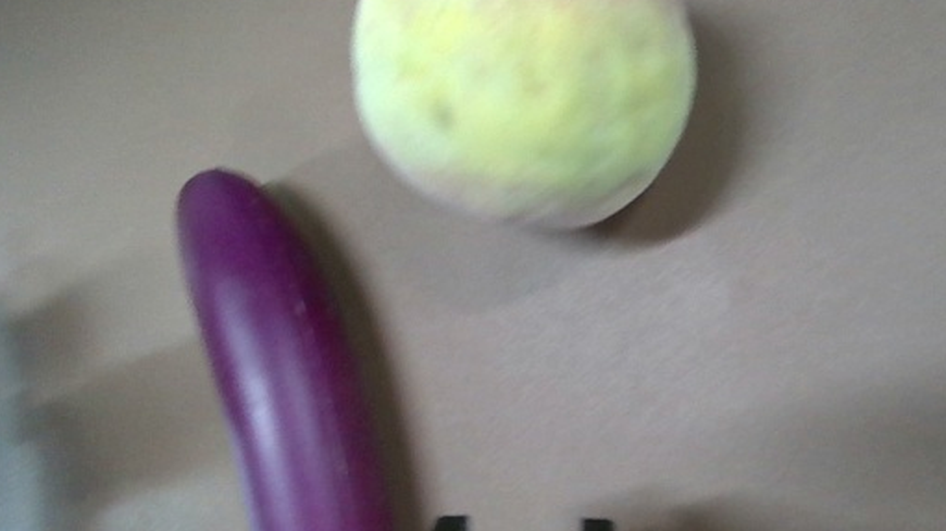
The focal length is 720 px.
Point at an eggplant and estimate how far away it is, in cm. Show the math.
Location: (284, 363)
Edge pixels: (225, 411), (361, 376)
Span in pixels = √((361 - 225)² + (411 - 376)²) = 140 px
Actual span ≈ 4.0 cm
Depth = focal length · actual span / span in pixels = 720 · 4.0 / 140 = 20.6 cm
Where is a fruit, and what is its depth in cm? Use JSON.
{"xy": [522, 43], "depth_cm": 14.1}
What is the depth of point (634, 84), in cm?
15.0
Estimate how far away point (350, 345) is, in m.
0.234
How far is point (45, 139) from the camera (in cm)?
29.9
